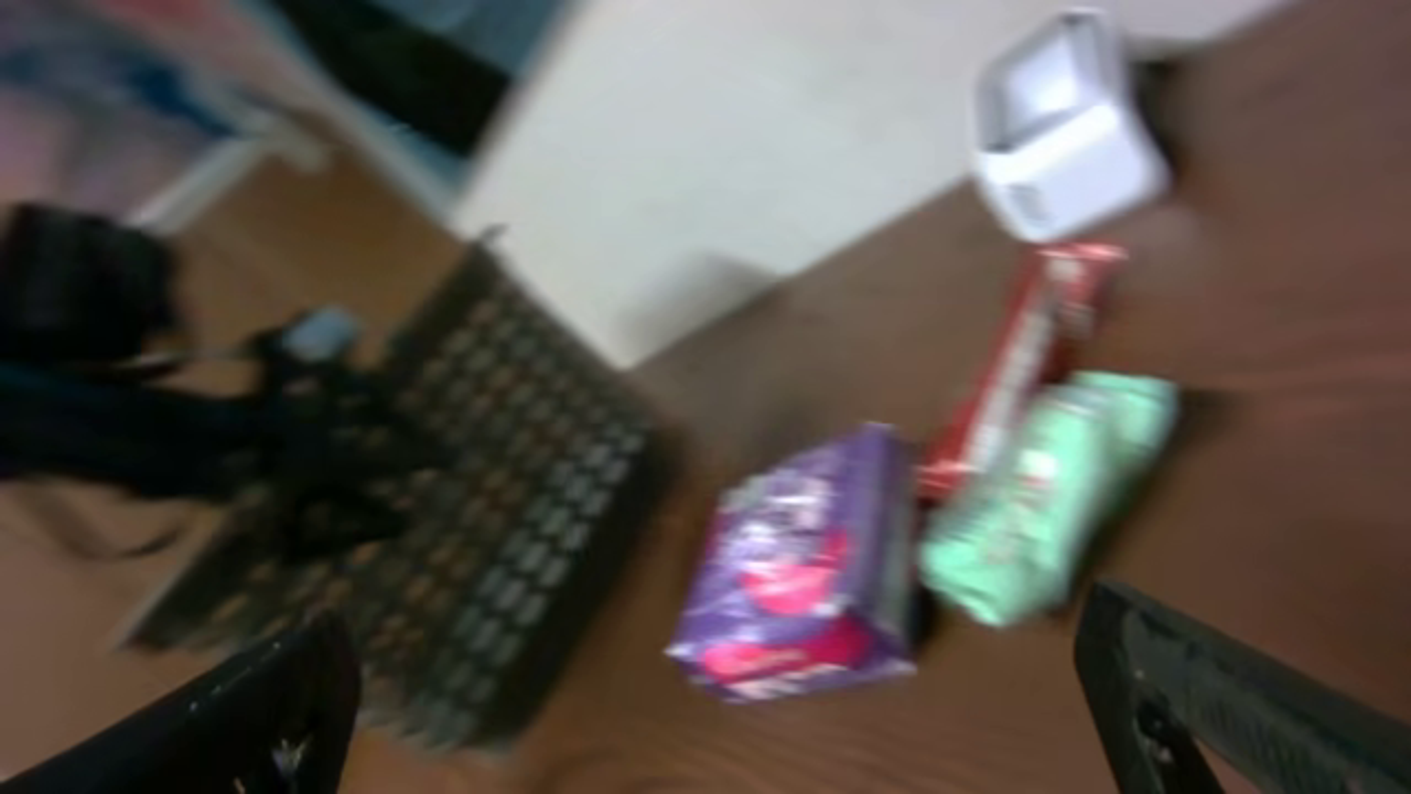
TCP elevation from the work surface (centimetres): 19
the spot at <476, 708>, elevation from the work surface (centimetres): 5
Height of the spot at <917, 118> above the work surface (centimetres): 7
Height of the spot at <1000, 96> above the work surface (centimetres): 8
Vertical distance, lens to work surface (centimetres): 24
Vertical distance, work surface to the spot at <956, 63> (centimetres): 9
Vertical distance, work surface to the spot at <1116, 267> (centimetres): 0
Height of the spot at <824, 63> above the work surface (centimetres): 16
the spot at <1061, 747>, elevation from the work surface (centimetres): 0
